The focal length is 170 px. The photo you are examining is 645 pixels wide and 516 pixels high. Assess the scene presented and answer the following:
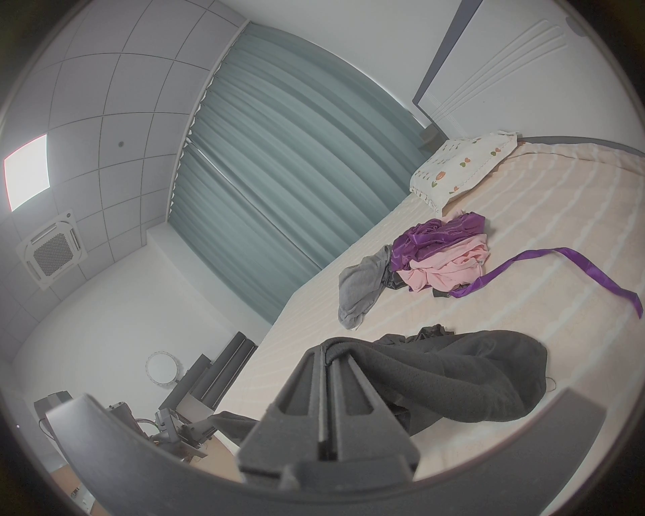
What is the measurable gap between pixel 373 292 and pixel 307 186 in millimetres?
1379

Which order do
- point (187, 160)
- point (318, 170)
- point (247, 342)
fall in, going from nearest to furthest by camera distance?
1. point (318, 170)
2. point (187, 160)
3. point (247, 342)

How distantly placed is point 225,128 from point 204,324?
2.85m

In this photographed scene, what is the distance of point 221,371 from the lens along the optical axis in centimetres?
198.2

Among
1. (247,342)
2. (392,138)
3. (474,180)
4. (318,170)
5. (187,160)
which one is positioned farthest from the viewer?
(247,342)

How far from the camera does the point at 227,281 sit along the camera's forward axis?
107.33 inches

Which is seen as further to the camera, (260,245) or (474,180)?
(260,245)

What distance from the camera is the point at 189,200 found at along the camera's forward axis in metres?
2.15

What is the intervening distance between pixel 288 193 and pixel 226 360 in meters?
2.43

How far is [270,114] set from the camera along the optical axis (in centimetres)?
135.4

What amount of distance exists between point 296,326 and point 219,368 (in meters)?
2.00

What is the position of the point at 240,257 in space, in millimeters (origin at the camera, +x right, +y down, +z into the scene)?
(-1163, -7, 2347)

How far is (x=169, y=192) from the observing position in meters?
2.16

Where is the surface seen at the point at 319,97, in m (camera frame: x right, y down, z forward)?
(-0.017, -1.410, 1.192)

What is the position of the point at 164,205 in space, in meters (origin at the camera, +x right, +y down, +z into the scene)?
(-2.662, -0.900, 2.240)

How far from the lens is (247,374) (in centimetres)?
96.4

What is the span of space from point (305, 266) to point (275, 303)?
0.95 m

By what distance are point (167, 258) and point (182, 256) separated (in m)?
0.26

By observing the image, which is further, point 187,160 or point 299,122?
point 187,160

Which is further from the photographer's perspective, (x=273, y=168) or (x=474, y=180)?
(x=273, y=168)

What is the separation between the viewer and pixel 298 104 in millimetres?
1260

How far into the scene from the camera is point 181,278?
2367mm

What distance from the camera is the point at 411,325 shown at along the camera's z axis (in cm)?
35.2
